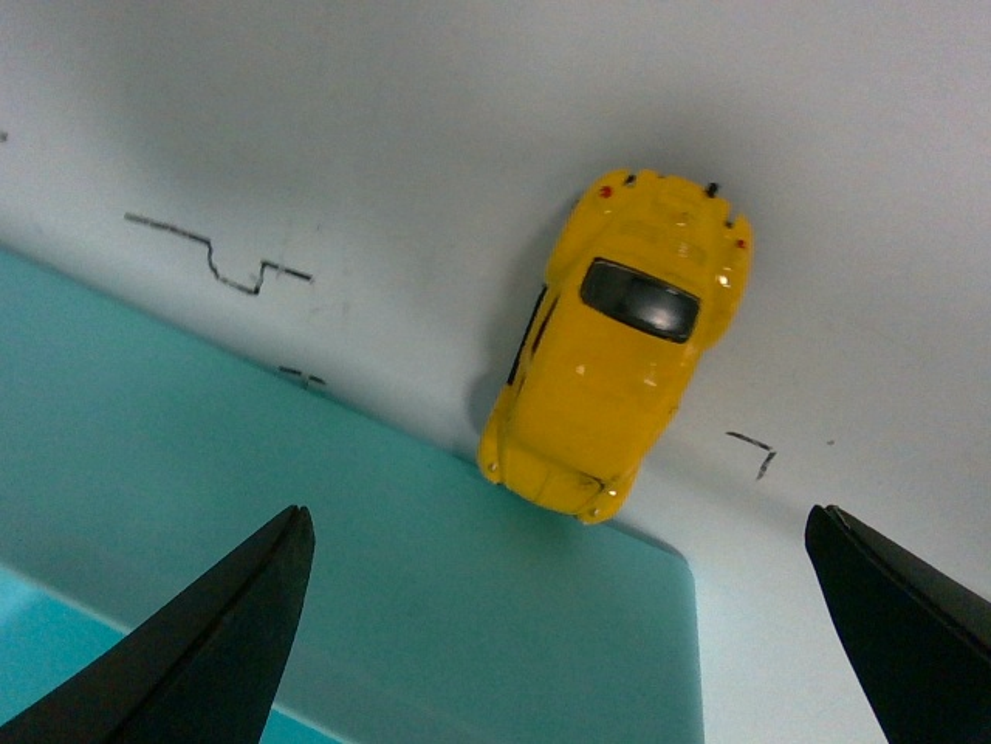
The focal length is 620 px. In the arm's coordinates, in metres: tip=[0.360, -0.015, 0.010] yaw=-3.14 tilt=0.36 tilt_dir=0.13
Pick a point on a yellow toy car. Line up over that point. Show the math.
Yellow toy car: at (620, 349)
Going straight down, the gripper lands at: (610, 364)
Error right in the picture ≈ 0.001 m
Error up in the picture ≈ 0.004 m
Picture right, in the arm's axes = (cos(yaw), sin(yaw)) = (cos(-3.14), sin(-3.14)) = (-1.000, -0.002)
Picture up, in the arm's axes = (-sin(yaw), cos(yaw)) = (0.002, -1.000)
Move = error right × picture right + error up × picture up = 0.001 × (-1.000, -0.002) + 0.004 × (0.002, -1.000) = (-0.001, -0.004) m
Goal = tip + move = (0.360, -0.015) + (-0.001, -0.004) = (0.359, -0.019) m
Length of the move = √((-0.001)² + (-0.004)²) = 0.004 m
Already lined up (within 0.02 m)? 0.004 < 0.02, so yes
